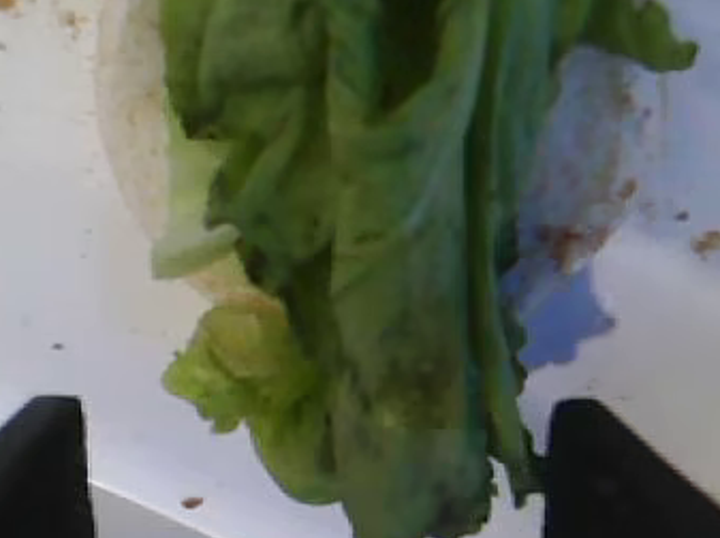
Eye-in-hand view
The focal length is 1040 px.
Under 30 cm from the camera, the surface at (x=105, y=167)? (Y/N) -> Y.
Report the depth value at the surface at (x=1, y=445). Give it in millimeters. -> Close to 104 mm.
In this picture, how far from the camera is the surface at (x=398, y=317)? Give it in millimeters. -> Its depth is about 132 mm.
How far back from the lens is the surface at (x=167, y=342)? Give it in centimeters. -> Estimated at 19.9 cm.
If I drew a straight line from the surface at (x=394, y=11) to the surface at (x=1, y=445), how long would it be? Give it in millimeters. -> That's roughly 67 mm.
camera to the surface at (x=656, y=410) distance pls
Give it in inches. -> 7.5 in.
